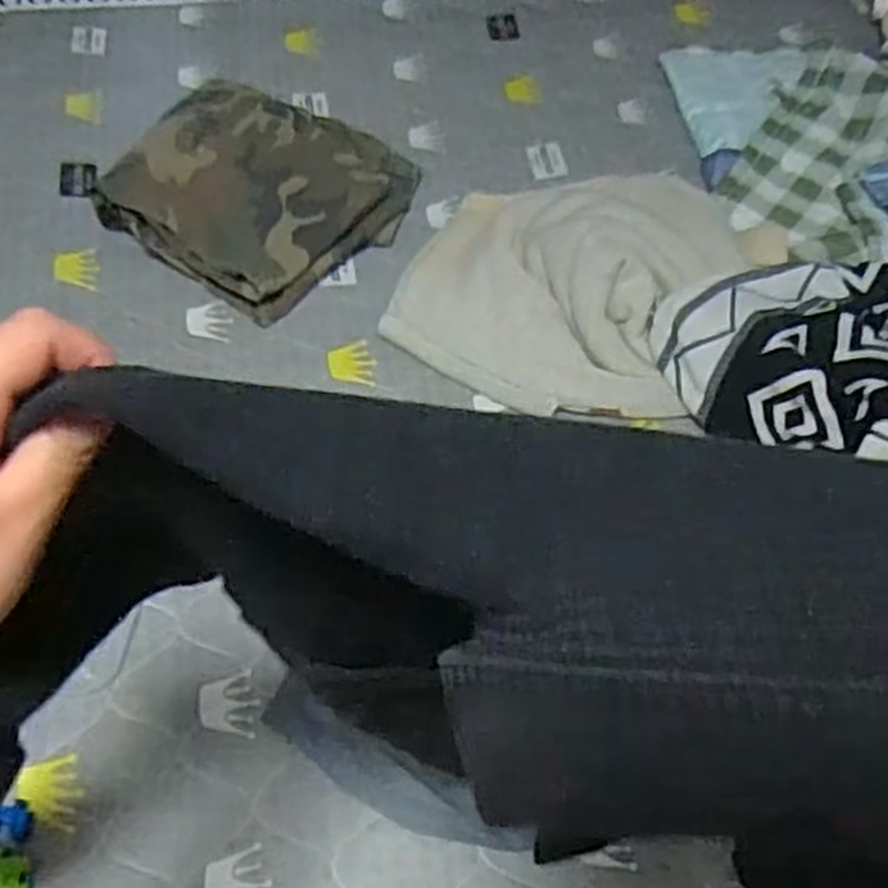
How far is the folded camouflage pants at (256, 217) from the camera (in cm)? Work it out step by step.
Edge pixels: (171, 107), (387, 245)
Real size ~ 32.8 cm
Apparent size = sqrt((387 - 171)**2 + (245 - 107)**2) = 256 px
Focal length ~ 940 px
Depth = focal length * real size / apparent size = 940 * 32.8 / 256 = 120.4 cm
